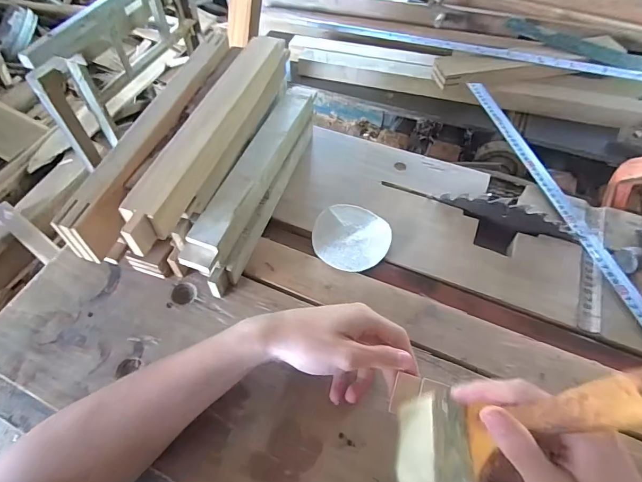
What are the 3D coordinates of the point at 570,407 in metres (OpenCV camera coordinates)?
(0.150, 0.101, 0.247)

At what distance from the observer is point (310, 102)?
1.776 feet

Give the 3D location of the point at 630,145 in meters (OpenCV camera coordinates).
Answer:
(0.515, -0.160, 0.684)

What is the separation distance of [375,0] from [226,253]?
0.795m

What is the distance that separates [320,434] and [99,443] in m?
0.183

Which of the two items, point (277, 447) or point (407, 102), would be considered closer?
point (277, 447)

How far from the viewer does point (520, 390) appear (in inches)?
10.96

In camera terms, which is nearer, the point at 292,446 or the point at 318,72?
the point at 292,446

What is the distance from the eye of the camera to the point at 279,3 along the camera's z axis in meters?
0.969

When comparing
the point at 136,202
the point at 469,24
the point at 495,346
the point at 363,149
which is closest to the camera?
the point at 136,202

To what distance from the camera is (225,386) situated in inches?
13.31

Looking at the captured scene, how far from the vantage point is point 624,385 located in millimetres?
233

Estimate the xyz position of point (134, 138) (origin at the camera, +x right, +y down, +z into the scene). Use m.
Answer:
(-0.198, -0.109, 0.399)

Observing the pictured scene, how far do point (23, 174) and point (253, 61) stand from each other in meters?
1.898

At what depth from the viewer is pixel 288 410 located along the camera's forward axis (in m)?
0.368

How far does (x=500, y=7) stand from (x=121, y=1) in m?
1.082

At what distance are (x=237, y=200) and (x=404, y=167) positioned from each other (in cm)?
25.8

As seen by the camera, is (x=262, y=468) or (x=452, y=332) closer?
(x=262, y=468)

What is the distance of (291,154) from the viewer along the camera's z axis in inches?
20.76

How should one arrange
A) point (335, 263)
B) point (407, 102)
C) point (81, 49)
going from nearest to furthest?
point (335, 263) → point (407, 102) → point (81, 49)

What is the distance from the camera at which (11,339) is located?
0.396 metres

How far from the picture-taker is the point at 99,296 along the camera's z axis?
17.03 inches

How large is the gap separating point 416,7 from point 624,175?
0.583 metres
